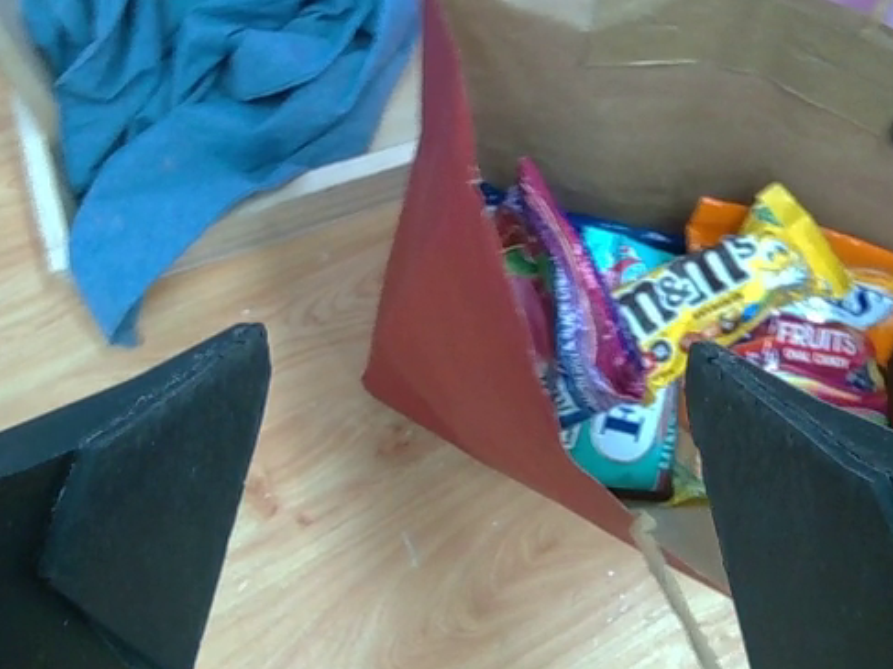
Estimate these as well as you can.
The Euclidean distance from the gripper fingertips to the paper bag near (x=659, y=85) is 0.23 m.
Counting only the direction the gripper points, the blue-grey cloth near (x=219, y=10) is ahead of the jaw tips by 0.33 m.
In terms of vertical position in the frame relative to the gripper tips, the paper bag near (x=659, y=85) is further up.
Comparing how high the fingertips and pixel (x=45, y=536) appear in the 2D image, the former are higher.
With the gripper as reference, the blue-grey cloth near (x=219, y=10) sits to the left.
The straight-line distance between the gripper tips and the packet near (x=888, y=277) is 0.33 m.
